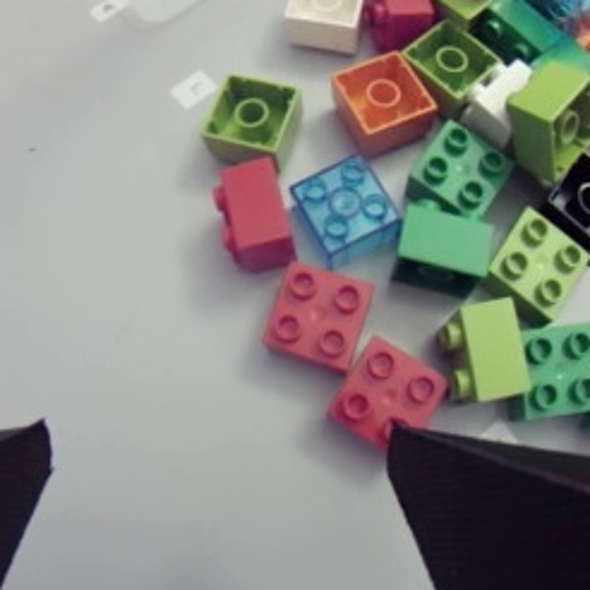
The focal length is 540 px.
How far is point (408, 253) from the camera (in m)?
0.170
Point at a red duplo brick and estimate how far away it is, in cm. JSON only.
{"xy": [248, 195], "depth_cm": 18.7}
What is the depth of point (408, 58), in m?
0.195
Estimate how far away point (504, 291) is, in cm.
17.6
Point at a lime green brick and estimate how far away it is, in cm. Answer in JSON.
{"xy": [483, 334], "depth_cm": 15.9}
